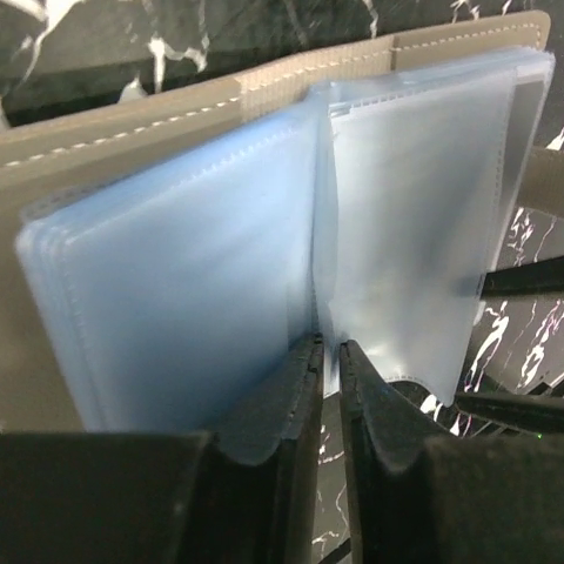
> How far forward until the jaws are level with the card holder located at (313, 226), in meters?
0.007 meters.
